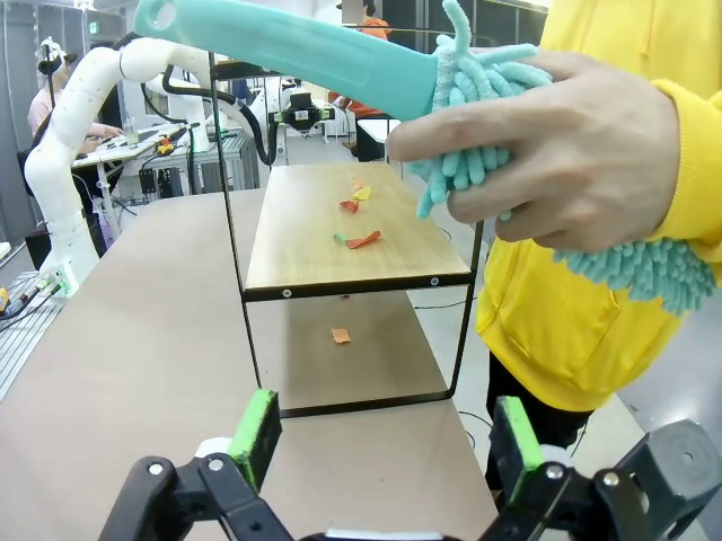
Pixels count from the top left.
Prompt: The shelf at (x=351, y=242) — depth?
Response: 0.403 m

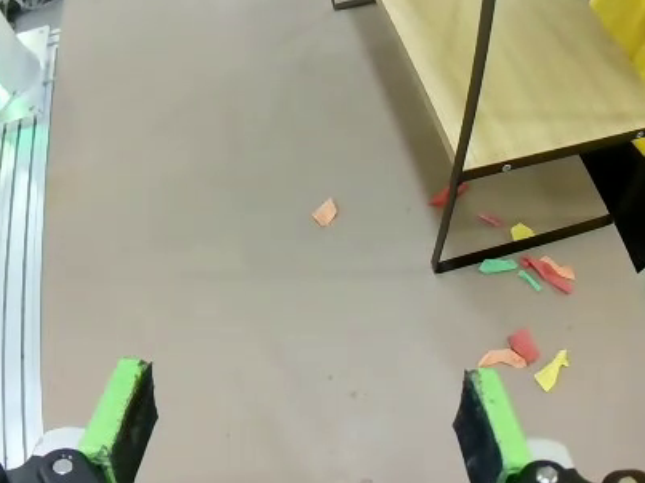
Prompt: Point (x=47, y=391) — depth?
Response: 0.506 m

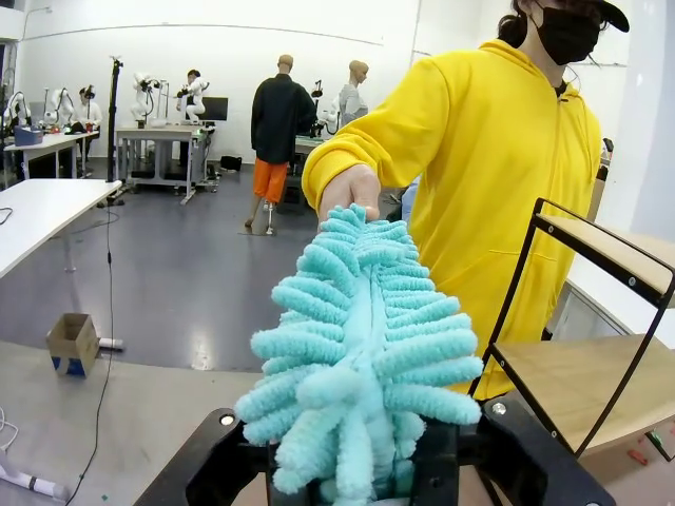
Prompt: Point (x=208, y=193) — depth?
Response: 4.682 m

